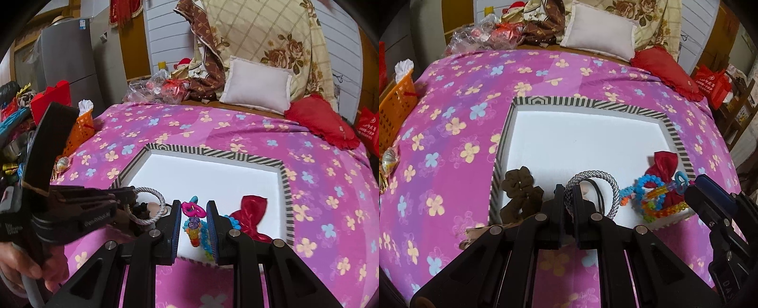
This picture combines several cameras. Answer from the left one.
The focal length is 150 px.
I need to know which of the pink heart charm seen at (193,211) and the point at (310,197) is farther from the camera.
point at (310,197)
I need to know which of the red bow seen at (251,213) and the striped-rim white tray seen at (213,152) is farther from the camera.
striped-rim white tray
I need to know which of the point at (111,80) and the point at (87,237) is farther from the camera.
point at (111,80)
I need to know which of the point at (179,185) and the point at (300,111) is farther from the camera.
point at (300,111)
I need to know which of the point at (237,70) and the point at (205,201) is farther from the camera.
point at (237,70)
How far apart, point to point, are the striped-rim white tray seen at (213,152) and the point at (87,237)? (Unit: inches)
12.9
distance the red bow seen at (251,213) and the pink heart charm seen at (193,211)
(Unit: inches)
4.9
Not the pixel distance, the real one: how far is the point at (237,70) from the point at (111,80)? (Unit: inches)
54.4
